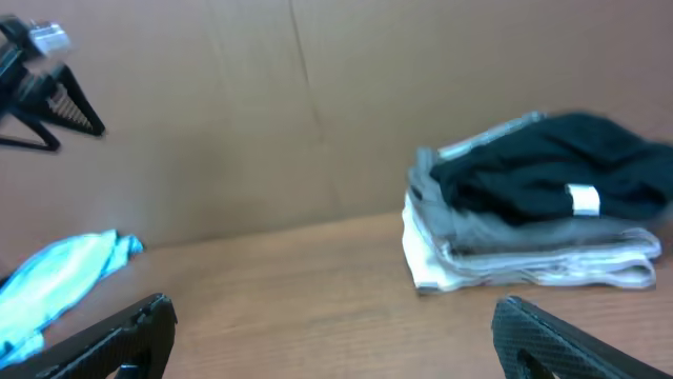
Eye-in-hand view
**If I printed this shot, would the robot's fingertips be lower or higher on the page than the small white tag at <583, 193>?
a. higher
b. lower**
b.

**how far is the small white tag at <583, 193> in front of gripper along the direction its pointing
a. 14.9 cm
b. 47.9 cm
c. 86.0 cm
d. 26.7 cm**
d.

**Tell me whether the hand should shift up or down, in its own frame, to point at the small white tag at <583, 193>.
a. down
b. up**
a.

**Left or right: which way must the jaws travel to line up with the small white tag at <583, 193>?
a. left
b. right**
b.

